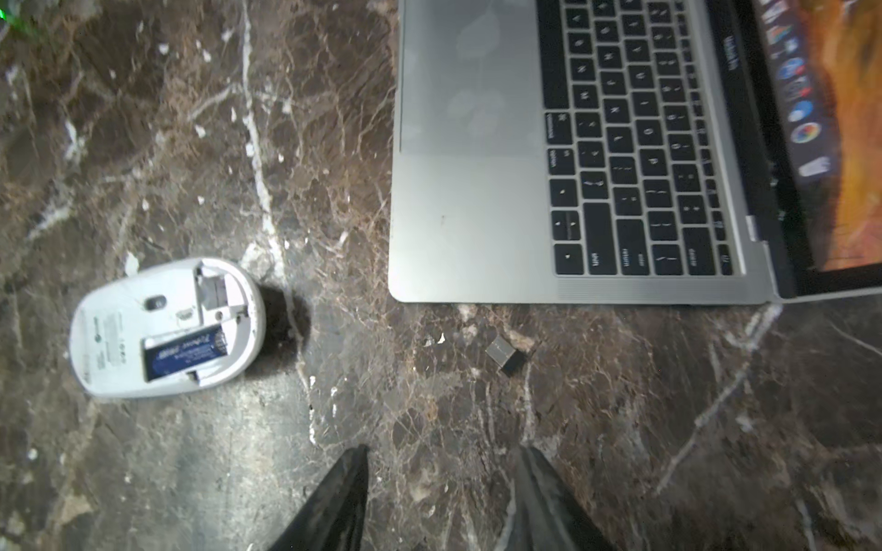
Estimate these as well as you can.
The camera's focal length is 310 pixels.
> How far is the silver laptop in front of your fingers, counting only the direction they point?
0.138 m
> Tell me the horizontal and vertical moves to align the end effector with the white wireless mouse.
0.128 m left / 0.004 m up
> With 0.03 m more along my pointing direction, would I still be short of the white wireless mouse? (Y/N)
Y
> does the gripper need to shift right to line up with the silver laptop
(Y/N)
Y
